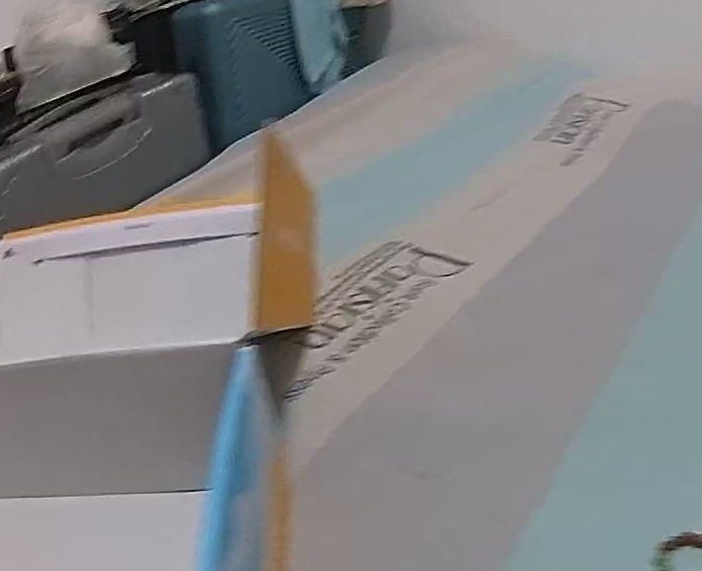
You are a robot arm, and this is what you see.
Tell me the distance between the camera and pixel [585, 14]. (in centimeters) Round it. Digits only. Answer: 109
Could you figure out which of pixel [599, 170] and pixel [530, 59] is farther away? Answer: pixel [530, 59]
Nearer to camera: the white box at [57, 362], or pixel [225, 234]? It may not be in the frame, in which case answer 'unknown'. Answer: white box at [57, 362]
